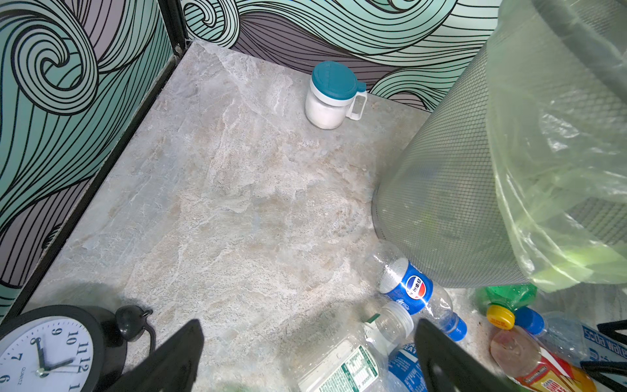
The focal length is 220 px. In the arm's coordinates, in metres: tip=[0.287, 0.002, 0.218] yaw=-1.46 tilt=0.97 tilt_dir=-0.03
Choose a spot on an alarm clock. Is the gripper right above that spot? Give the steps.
Alarm clock: at (62, 343)
Spot straight below the gripper: (272, 328)
Offset right in the picture ≈ -0.202 m
Offset up in the picture ≈ -0.012 m
Picture right, in the arm's axes = (cos(yaw), sin(yaw)) = (cos(-1.46), sin(-1.46)) = (0.111, -0.994)
Picture up, in the arm's axes = (-sin(yaw), cos(yaw)) = (0.994, 0.111)
Move = offset right × picture right + offset up × picture up = -0.202 × (0.111, -0.994) + (-0.012) × (0.994, 0.111) = (-0.034, 0.199) m
New position = tip + move = (0.287, 0.002) + (-0.034, 0.199) = (0.253, 0.201) m
Length of the move = √((-0.034)² + 0.199²) = 0.202 m
Lined up (within 0.02 m)? 0.202 ≥ 0.02, so no
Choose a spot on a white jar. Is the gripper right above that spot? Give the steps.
White jar: at (336, 87)
Spot straight below the gripper: (272, 328)
Offset right in the picture ≈ 0.078 m
Offset up in the picture ≈ 0.337 m
Picture right, in the arm's axes = (cos(yaw), sin(yaw)) = (cos(-1.46), sin(-1.46)) = (0.111, -0.994)
Picture up, in the arm's axes = (-sin(yaw), cos(yaw)) = (0.994, 0.111)
Move = offset right × picture right + offset up × picture up = 0.078 × (0.111, -0.994) + 0.337 × (0.994, 0.111) = (0.344, -0.040) m
New position = tip + move = (0.287, 0.002) + (0.344, -0.040) = (0.631, -0.038) m
Length of the move = √(0.344² + (-0.040)²) = 0.346 m
Lined up (within 0.02 m)? 0.346 ≥ 0.02, so no
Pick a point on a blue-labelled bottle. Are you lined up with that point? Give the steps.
Blue-labelled bottle: at (386, 268)
Spot straight below the gripper: (272, 328)
Offset right in the picture ≈ 0.141 m
Offset up in the picture ≈ 0.064 m
Picture right, in the arm's axes = (cos(yaw), sin(yaw)) = (cos(-1.46), sin(-1.46)) = (0.111, -0.994)
Picture up, in the arm's axes = (-sin(yaw), cos(yaw)) = (0.994, 0.111)
Move = offset right × picture right + offset up × picture up = 0.141 × (0.111, -0.994) + 0.064 × (0.994, 0.111) = (0.079, -0.133) m
New position = tip + move = (0.287, 0.002) + (0.079, -0.133) = (0.366, -0.131) m
Length of the move = √(0.079² + (-0.133)²) = 0.155 m
Lined up (within 0.02 m)? 0.155 ≥ 0.02, so no
